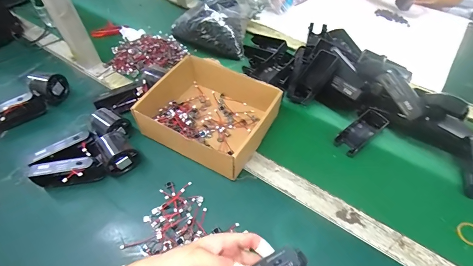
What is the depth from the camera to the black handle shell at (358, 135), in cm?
53.3
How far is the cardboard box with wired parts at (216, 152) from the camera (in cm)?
53.4
